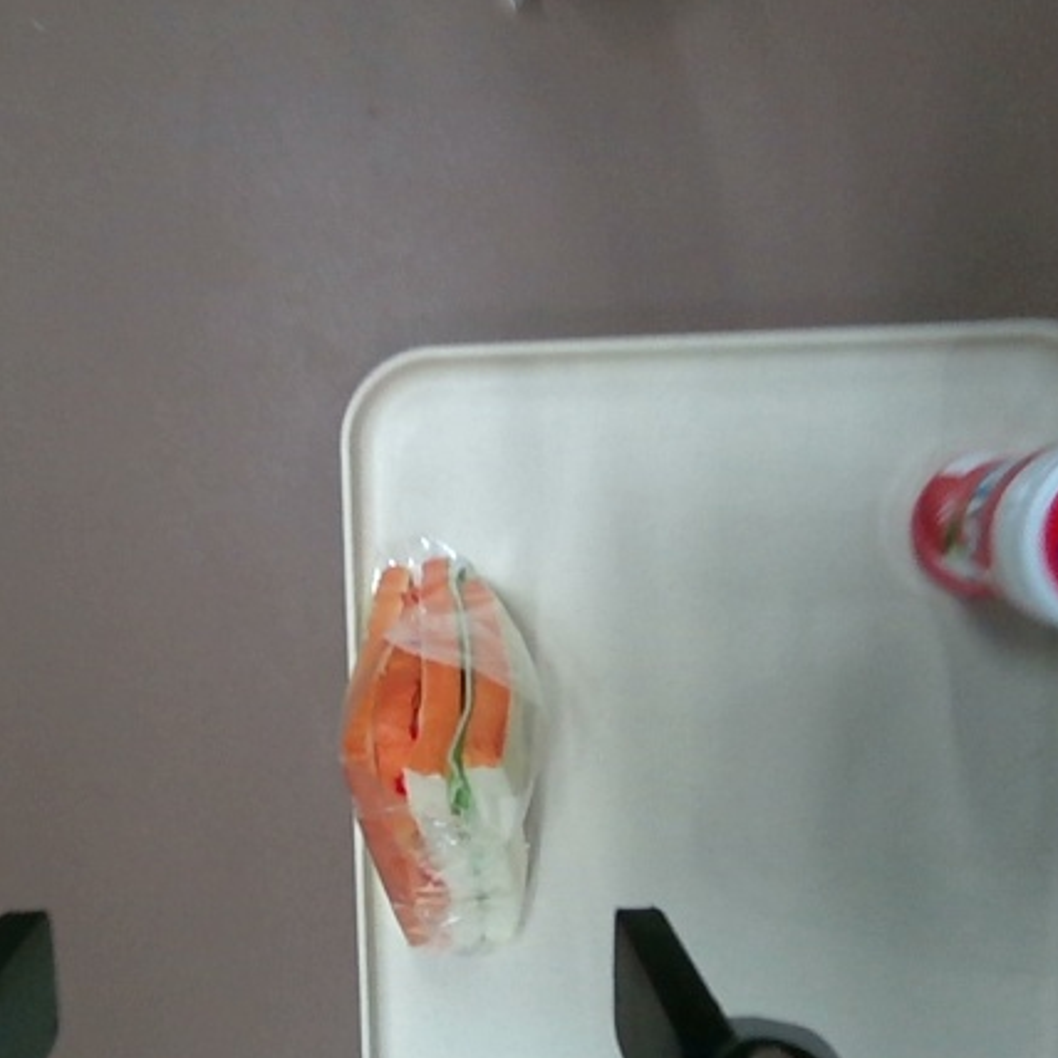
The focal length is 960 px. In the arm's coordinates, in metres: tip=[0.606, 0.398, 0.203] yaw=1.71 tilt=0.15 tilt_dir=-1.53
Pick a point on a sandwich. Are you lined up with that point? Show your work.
Sandwich: pixel (447, 766)
Spot straight below the gripper: (439, 720)
Error right in the image ~ 0.002 m
Error up in the image ~ -0.013 m
Image right, in the arm's axes = (cos(yaw), sin(yaw)) = (cos(1.71), sin(1.71)) = (-0.139, 0.990)
Image up, in the arm's axes = (-sin(yaw), cos(yaw)) = (-0.990, -0.139)
Move = error right * image right + error up * image up = 0.002 * (-0.139, 0.990) + (-0.013) * (-0.990, -0.139) = (0.013, 0.004) m
Goal = tip + move = (0.606, 0.398) + (0.013, 0.004) = (0.619, 0.402) m
Length of the move = sqrt(0.013**2 + 0.004**2) = 0.014 m
Lined up (within 0.02 m)? 0.014 < 0.02, so yes
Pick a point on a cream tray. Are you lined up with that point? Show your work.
Cream tray: pixel (766, 640)
Spot straight below the gripper: (439, 720)
Error right in the image ~ 0.111 m
Error up in the image ~ 0.011 m
Image right, in the arm's axes = (cos(yaw), sin(yaw)) = (cos(1.71), sin(1.71)) = (-0.139, 0.990)
Image up, in the arm's axes = (-sin(yaw), cos(yaw)) = (-0.990, -0.139)
Move = error right * image right + error up * image up = 0.111 * (-0.139, 0.990) + 0.011 * (-0.990, -0.139) = (-0.026, 0.108) m
Goal = tip + move = (0.606, 0.398) + (-0.026, 0.108) = (0.580, 0.506) m
Length of the move = sqrt((-0.026)**2 + 0.108**2) = 0.111 m
Lined up (within 0.02 m)? 0.111 >= 0.02, so no
